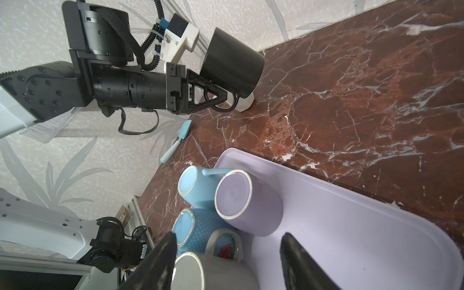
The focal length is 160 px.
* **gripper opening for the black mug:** 9.5 cm.
